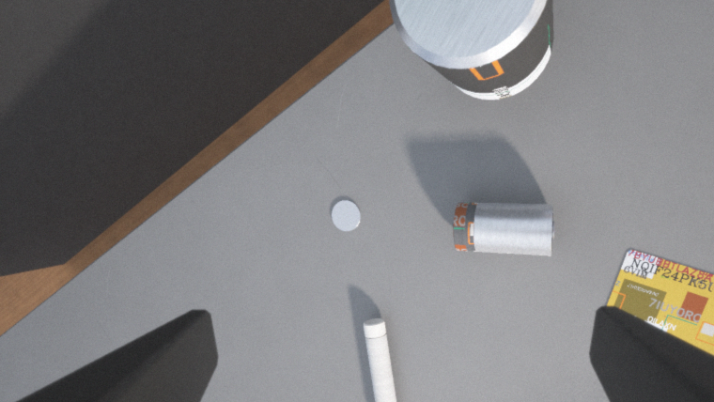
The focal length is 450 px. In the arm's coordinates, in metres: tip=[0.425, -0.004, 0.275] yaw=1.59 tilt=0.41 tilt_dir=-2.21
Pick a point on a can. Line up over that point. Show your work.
Can: pixel (479, 38)
Going straight down, the gripper lands at: (499, 230)
Error right in the picture ≈ -0.001 m
Error up in the picture ≈ 0.096 m
Picture right, in the arm's axes = (cos(yaw), sin(yaw)) = (cos(1.59), sin(1.59)) = (-0.019, 1.000)
Picture up, in the arm's axes = (-sin(yaw), cos(yaw)) = (-1.000, -0.019)
Move = error right × picture right + error up × picture up = -0.001 × (-0.019, 1.000) + 0.096 × (-1.000, -0.019) = (-0.096, -0.003) m
Goal = tip + move = (0.425, -0.004) + (-0.096, -0.003) = (0.329, -0.007) m
Length of the move = √((-0.096)² + (-0.003)²) = 0.096 m
Lined up before moving (within 0.02 m)? 0.096 ≥ 0.02, so no
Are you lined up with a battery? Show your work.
Battery: pixel (504, 227)
Going straight down, the gripper lands at: (499, 230)
Error right in the picture ≈ 0.003 m
Error up in the picture ≈ 0.002 m
Picture right, in the arm's axes = (cos(yaw), sin(yaw)) = (cos(1.59), sin(1.59)) = (-0.019, 1.000)
Picture up, in the arm's axes = (-sin(yaw), cos(yaw)) = (-1.000, -0.019)
Move = error right × picture right + error up × picture up = 0.003 × (-0.019, 1.000) + 0.002 × (-1.000, -0.019) = (-0.002, 0.003) m
Goal = tip + move = (0.425, -0.004) + (-0.002, 0.003) = (0.423, -0.001) m
Length of the move = √((-0.002)² + 0.003²) = 0.004 m
Lined up (within 0.02 m)? 0.004 < 0.02, so yes
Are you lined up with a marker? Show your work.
Marker: pixel (382, 379)
Going straight down, the gripper lands at: (499, 230)
Error right in the picture ≈ -0.086 m
Error up in the picture ≈ -0.119 m
Picture right, in the arm's axes = (cos(yaw), sin(yaw)) = (cos(1.59), sin(1.59)) = (-0.019, 1.000)
Picture up, in the arm's axes = (-sin(yaw), cos(yaw)) = (-1.000, -0.019)
Move = error right × picture right + error up × picture up = -0.086 × (-0.019, 1.000) + (-0.119) × (-1.000, -0.019) = (0.121, -0.084) m
Goal = tip + move = (0.425, -0.004) + (0.121, -0.084) = (0.546, -0.088) m
Length of the move = √(0.121² + (-0.084)²) = 0.147 m
Lined up (within 0.02 m)? 0.147 ≥ 0.02, so no
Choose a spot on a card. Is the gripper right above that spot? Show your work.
Card: pixel (695, 306)
Going straight down, the gripper lands at: (499, 230)
Error right in the picture ≈ 0.117 m
Error up in the picture ≈ -0.047 m
Picture right, in the arm's axes = (cos(yaw), sin(yaw)) = (cos(1.59), sin(1.59)) = (-0.019, 1.000)
Picture up, in the arm's axes = (-sin(yaw), cos(yaw)) = (-1.000, -0.019)
Move = error right × picture right + error up × picture up = 0.117 × (-0.019, 1.000) + (-0.047) × (-1.000, -0.019) = (0.045, 0.118) m
Goal = tip + move = (0.425, -0.004) + (0.045, 0.118) = (0.470, 0.114) m
Length of the move = √(0.045² + 0.118²) = 0.126 m
Lined up (within 0.02 m)? 0.126 ≥ 0.02, so no
